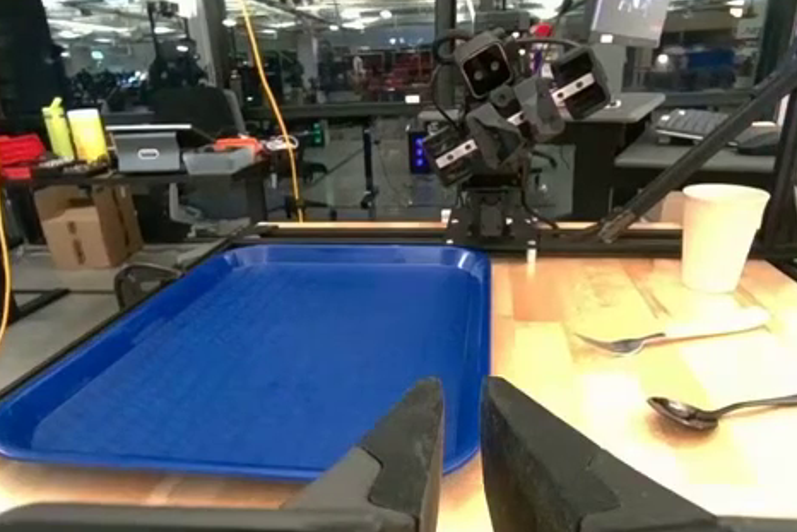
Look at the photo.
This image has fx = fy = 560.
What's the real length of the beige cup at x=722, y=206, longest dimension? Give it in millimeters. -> 117 millimetres, roughly.
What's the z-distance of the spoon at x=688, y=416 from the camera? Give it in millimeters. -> That's 383 millimetres.
